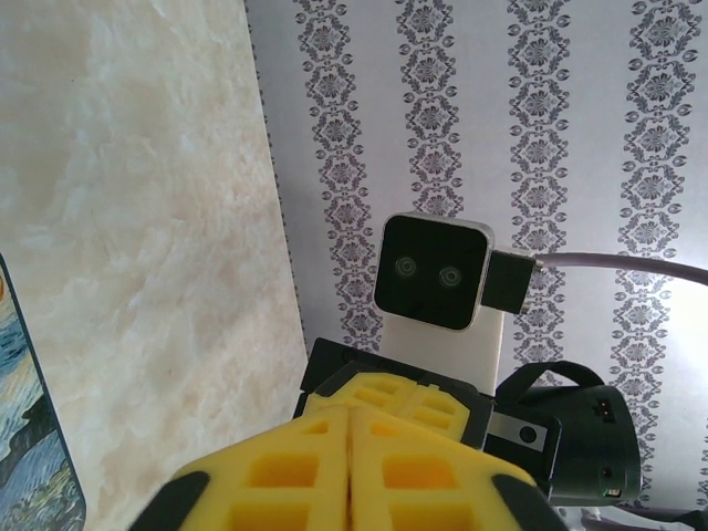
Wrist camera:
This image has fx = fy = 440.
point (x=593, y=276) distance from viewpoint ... 603 millimetres.
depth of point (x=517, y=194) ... 589 millimetres.
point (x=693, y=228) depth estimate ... 557 millimetres.
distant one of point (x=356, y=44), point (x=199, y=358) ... Point (x=356, y=44).
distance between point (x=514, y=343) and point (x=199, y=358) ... 478 millimetres.
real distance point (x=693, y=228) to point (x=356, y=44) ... 499 millimetres.
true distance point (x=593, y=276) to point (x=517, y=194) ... 159 millimetres.
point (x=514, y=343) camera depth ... 662 millimetres.
